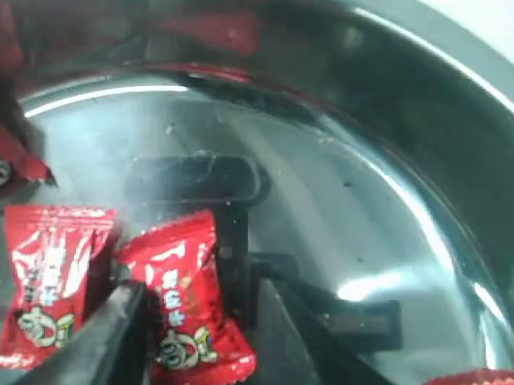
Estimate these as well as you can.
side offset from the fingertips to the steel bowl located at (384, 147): 0.047 meters right
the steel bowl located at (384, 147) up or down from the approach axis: up
